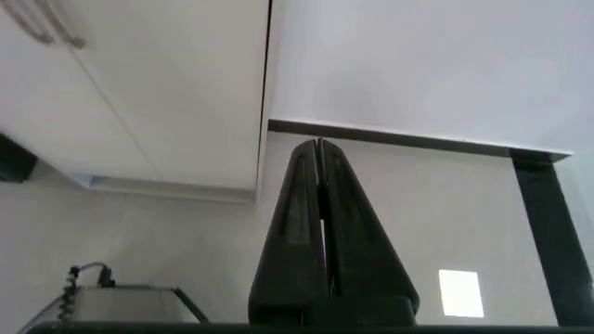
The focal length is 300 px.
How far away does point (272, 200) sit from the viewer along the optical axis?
0.995 m

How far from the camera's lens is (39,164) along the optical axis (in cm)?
92.7

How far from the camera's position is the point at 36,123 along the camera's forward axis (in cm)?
65.7

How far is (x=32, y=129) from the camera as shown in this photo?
2.219 ft

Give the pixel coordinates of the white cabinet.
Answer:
[159, 102]

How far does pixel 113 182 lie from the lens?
94.0 centimetres

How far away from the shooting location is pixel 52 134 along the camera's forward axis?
27.41 inches
